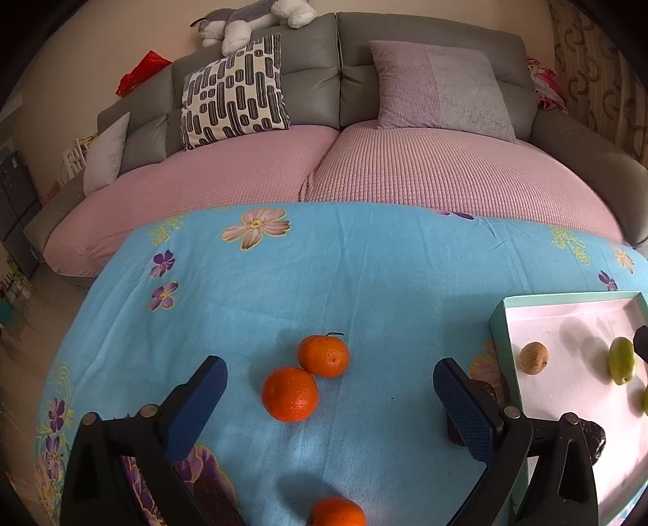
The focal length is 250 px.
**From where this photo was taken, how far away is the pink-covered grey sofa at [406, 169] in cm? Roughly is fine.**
37 centimeters

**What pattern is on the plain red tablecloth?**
The tablecloth is blue rather than plain red, and it has a flower pattern.

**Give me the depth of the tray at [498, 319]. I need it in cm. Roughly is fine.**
16 centimeters

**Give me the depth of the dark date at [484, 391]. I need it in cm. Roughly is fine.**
7 centimeters

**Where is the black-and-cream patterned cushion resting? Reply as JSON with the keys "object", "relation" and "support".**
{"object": "black-and-cream patterned cushion", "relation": "on", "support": "sofa"}

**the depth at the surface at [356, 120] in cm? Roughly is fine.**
69 centimeters

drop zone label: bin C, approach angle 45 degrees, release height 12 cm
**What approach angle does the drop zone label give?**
The label gives an approach angle of 45 degrees.

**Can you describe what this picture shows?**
A black two-fingered gripper reaches over a cloth-covered table with fruit and a tray on it, in front of a sofa with cushions in a living room.

